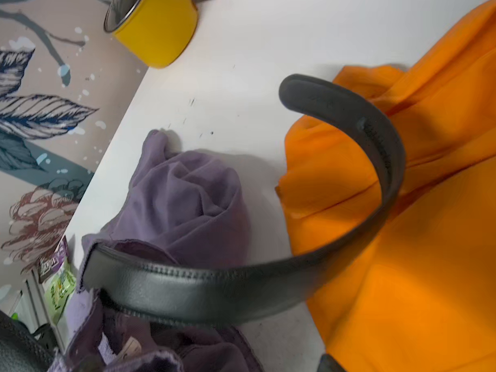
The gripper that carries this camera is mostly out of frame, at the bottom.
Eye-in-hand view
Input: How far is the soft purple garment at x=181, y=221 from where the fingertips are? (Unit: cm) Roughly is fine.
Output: 25
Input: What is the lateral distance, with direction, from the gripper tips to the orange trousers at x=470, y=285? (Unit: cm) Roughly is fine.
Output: right by 15
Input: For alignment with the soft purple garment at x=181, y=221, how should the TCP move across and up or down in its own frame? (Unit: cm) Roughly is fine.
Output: left by 3, then down by 7
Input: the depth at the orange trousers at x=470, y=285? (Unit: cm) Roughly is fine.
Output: 16
